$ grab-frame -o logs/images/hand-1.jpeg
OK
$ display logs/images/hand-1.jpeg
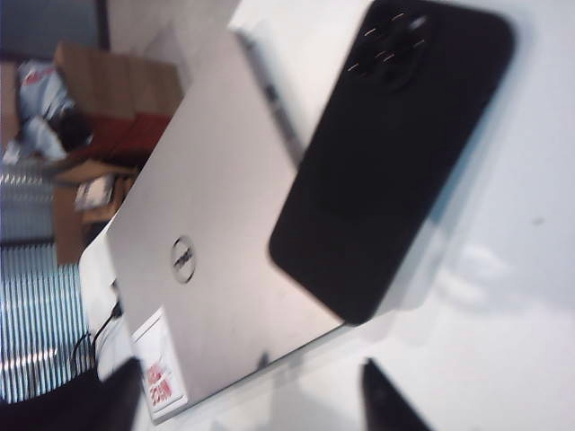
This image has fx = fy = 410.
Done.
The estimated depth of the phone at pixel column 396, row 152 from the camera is 20.6 cm.
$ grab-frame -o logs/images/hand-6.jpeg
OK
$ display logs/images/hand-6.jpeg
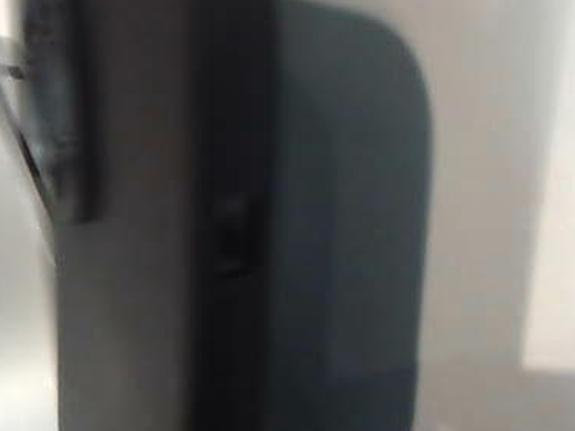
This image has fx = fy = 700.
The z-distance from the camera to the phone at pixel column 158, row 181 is 8.3 cm.
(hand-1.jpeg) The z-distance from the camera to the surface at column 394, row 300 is 22.8 cm.
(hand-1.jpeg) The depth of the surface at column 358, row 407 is 25.1 cm.
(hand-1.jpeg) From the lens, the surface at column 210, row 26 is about 155.8 cm away.
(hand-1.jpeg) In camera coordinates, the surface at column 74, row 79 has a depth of 143.7 cm.
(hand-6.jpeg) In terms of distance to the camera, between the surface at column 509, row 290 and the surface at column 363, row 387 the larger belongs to the surface at column 363, row 387.
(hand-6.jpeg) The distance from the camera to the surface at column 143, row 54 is 8.2 cm.
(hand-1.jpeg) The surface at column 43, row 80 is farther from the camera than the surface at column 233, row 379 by 106.7 cm.
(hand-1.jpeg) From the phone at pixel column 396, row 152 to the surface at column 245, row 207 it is 12.7 cm.
